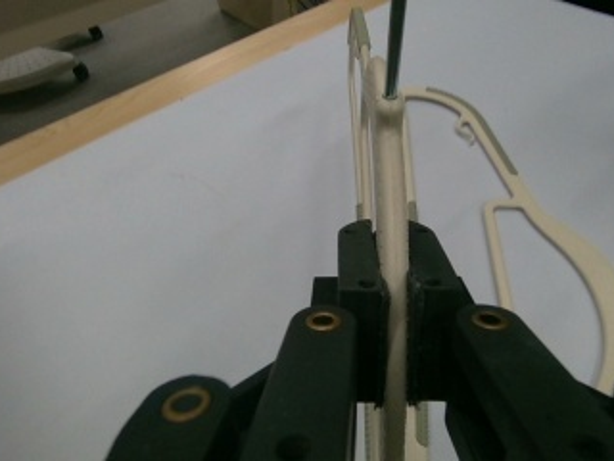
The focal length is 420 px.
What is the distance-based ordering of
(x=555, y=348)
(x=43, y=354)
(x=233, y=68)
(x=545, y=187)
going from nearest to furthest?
(x=555, y=348) < (x=43, y=354) < (x=545, y=187) < (x=233, y=68)

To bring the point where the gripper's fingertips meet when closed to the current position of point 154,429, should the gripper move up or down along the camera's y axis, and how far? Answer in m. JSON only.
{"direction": "down", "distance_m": 0.017}

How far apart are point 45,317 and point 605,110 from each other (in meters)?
0.42

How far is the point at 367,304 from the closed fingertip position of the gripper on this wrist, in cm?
3.6

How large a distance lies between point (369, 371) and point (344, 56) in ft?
1.26

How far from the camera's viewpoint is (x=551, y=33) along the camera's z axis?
39.1cm

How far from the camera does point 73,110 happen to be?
5.088ft

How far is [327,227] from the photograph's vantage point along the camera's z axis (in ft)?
0.90

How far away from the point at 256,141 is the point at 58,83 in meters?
1.70

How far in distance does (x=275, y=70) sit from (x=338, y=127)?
0.373 ft

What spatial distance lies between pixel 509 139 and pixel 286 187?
6.74 inches

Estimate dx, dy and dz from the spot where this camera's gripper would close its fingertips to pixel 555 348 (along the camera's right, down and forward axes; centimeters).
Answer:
(10.8, 5.3, 8.9)

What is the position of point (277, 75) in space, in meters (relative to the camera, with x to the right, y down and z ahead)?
(-0.028, -0.147, 0.398)

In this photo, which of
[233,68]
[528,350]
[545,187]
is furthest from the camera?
[233,68]

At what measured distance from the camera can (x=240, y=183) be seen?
12.22 inches

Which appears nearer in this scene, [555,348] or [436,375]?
[436,375]

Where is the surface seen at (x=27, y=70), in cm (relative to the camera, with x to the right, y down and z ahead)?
(-98.5, -56.8, 154.8)

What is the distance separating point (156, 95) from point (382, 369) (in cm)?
43.1

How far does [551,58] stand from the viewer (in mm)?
363

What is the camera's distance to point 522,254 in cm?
23.9

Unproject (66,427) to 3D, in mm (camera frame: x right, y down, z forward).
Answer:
(-118, 97, 214)

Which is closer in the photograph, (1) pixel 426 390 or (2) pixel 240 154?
(1) pixel 426 390

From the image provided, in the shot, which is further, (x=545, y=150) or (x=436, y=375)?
(x=545, y=150)

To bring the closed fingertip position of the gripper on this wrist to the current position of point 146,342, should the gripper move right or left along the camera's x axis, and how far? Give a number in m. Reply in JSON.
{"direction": "left", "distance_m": 0.107}

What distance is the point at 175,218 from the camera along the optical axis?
296 millimetres

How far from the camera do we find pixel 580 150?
286mm

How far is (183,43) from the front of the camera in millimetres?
1792
